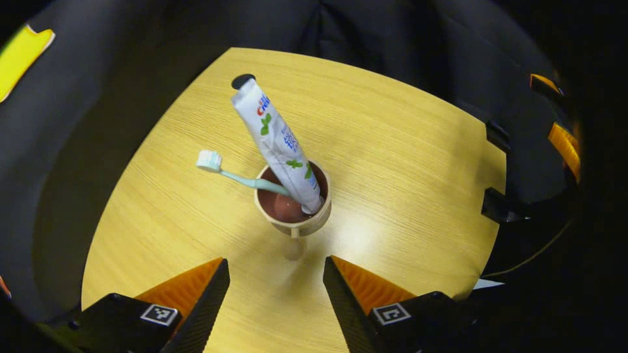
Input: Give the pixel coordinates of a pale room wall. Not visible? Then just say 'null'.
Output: null
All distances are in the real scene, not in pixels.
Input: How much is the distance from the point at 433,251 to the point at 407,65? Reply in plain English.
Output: A straight line from the point at 433,251 to the point at 407,65 would be 62.2 centimetres long.
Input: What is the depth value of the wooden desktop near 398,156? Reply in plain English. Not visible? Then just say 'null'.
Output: The camera depth at the wooden desktop near 398,156 is 36.7 centimetres.
